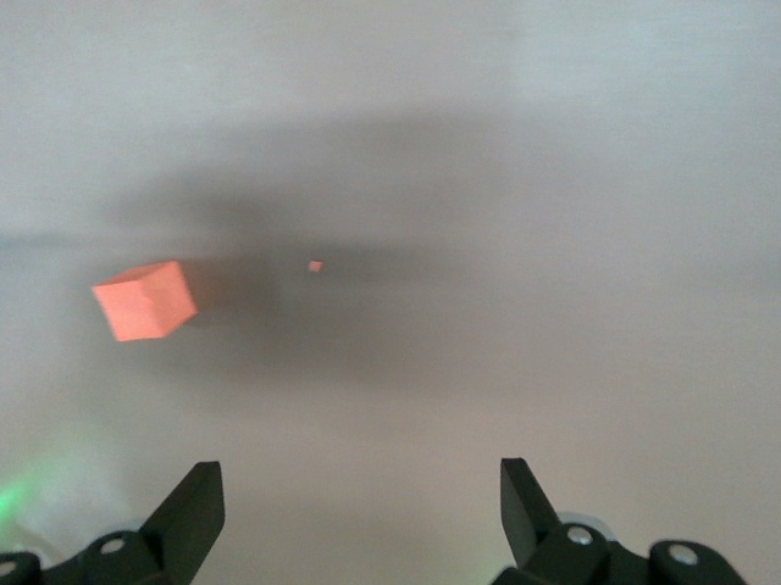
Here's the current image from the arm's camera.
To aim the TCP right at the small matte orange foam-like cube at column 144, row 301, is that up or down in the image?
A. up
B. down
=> A. up
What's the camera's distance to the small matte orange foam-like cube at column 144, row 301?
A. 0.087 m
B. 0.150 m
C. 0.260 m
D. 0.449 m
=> D. 0.449 m
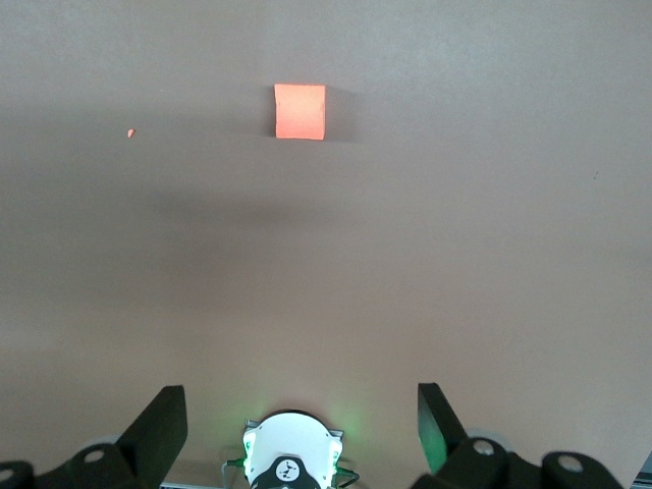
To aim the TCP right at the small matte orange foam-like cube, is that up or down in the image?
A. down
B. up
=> B. up
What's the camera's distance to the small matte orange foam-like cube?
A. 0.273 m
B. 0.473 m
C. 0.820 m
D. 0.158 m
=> B. 0.473 m
